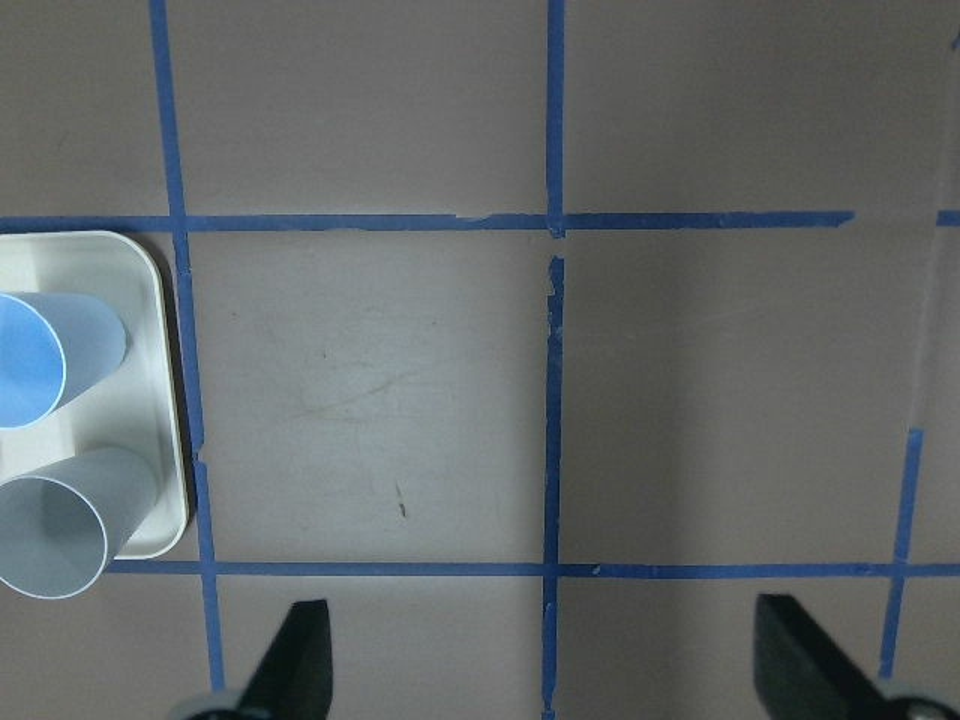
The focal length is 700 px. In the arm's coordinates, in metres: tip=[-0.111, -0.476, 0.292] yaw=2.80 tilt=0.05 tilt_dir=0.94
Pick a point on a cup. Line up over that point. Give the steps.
Cup: at (71, 510)
Spot straight below the gripper: (512, 375)
Offset right in the image ≈ -0.291 m
Offset up in the image ≈ -0.080 m
Image right, in the arm's axes = (cos(yaw), sin(yaw)) = (cos(2.80), sin(2.80)) = (-0.942, 0.335)
Image up, in the arm's axes = (-sin(yaw), cos(yaw)) = (-0.335, -0.942)
Move = offset right × image right + offset up × image up = -0.291 × (-0.942, 0.335) + (-0.080) × (-0.335, -0.942) = (0.301, -0.022) m
Goal = tip + move = (-0.111, -0.476) + (0.301, -0.022) = (0.190, -0.498) m
Distance to move = √(0.301² + (-0.022)²) = 0.302 m
Lined up before moving (within 0.02 m)? 0.302 ≥ 0.02, so no
